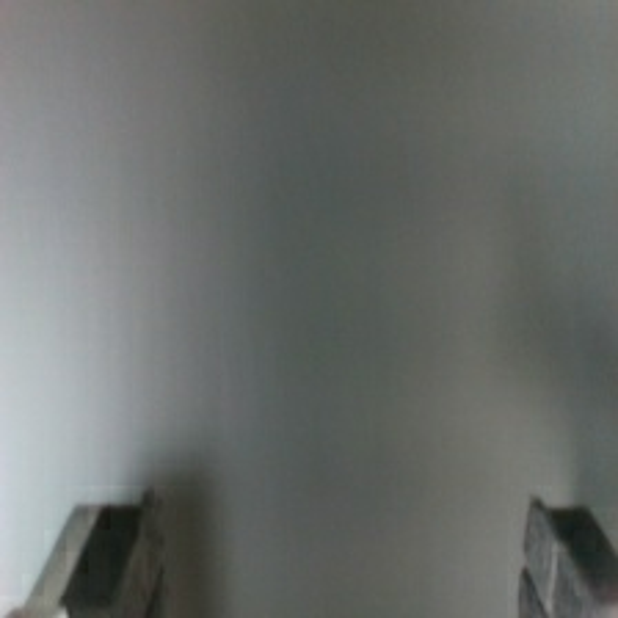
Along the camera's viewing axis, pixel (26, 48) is 12 centimeters out.
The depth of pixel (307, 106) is 13 centimeters.
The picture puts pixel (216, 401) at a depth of 15 centimeters.
